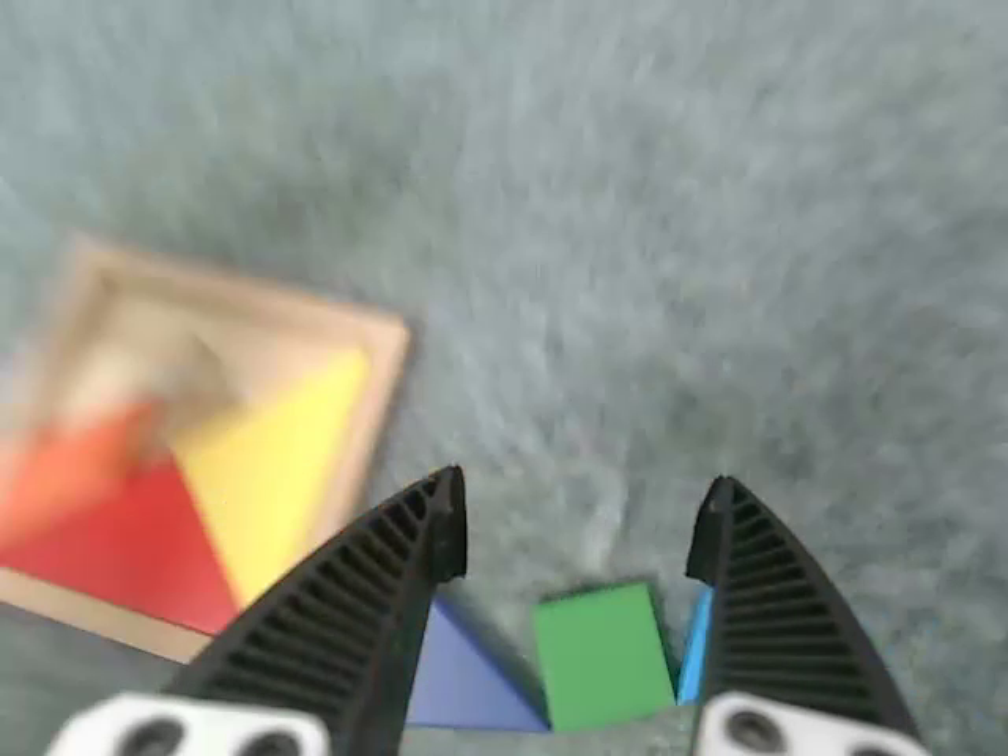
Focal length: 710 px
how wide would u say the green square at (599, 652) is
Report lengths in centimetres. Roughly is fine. 4 centimetres
